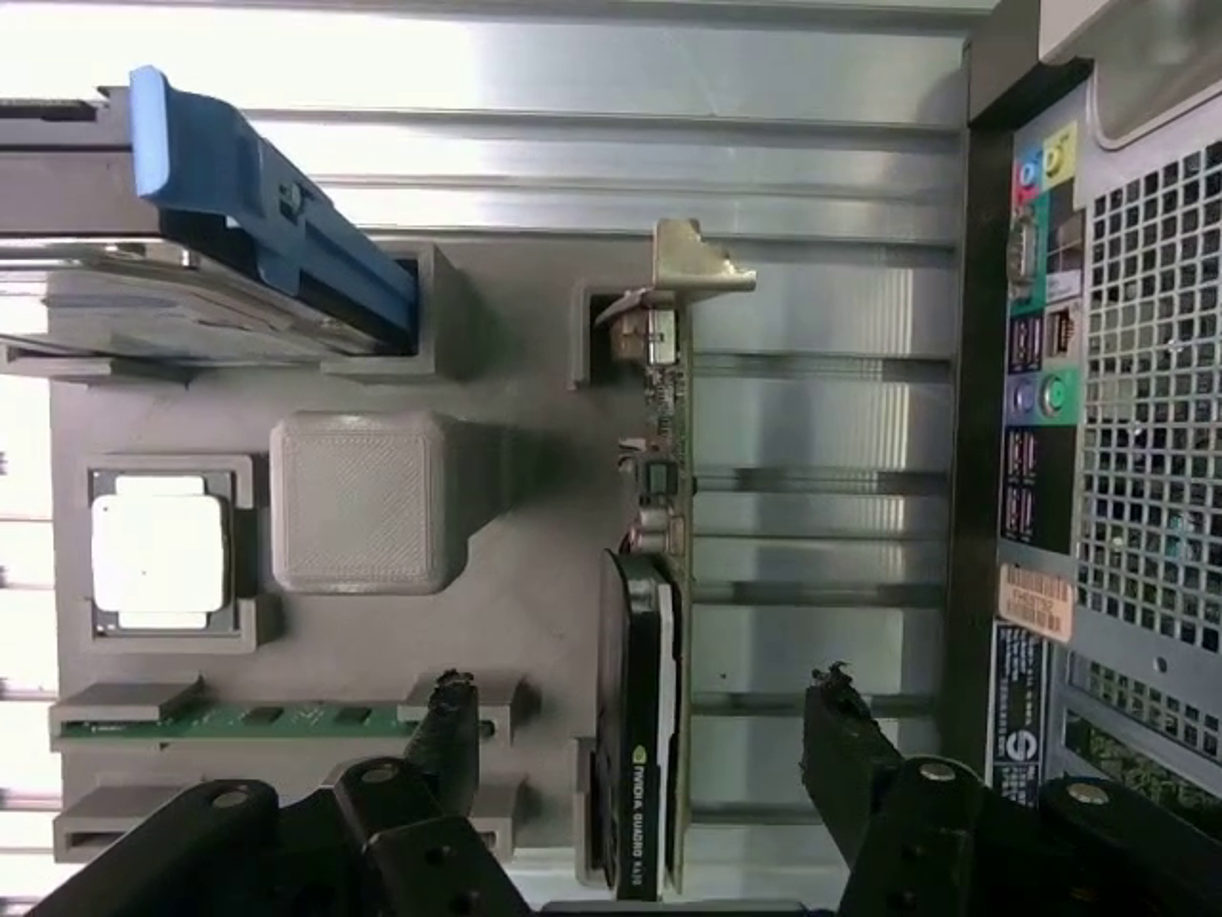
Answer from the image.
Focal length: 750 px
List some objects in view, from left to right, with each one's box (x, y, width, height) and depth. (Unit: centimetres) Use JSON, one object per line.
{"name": "gray plastic block", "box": [50, 676, 152, 65], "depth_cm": 23.7}
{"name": "gray plastic block", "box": [52, 239, 597, 621], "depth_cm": 25.8}
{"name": "gray plastic block", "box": [53, 785, 134, 79], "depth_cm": 24.0}
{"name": "gray plastic block", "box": [271, 411, 239, 185], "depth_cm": 11.5}
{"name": "gray plastic block", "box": [397, 671, 134, 78], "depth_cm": 24.1}

